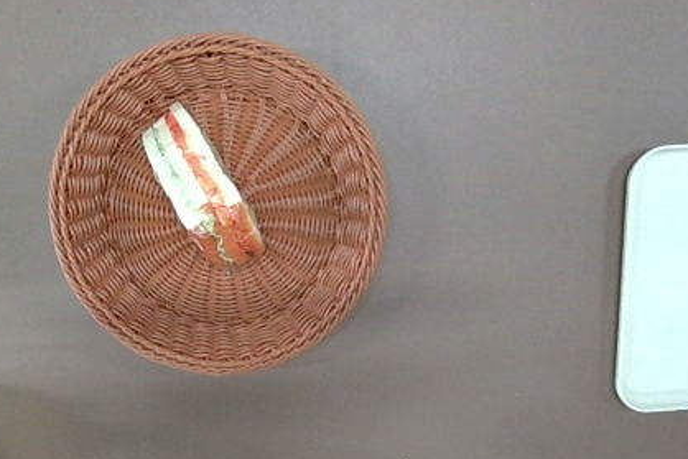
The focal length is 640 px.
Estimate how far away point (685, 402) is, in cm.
65.5
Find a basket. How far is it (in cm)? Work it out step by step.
Position in the image: (308, 273)
Edge pixels: (217, 35), (217, 374)
Size in the image = 374 − 35 = 339 px
Real size ≈ 29.3 cm
Depth = focal length × real size / size in the image = 640 × 29.3 / 339 = 55.3 cm
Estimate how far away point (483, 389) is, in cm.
65.6
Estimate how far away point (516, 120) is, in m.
0.593
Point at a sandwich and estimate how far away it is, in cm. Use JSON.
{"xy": [203, 183], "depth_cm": 49.6}
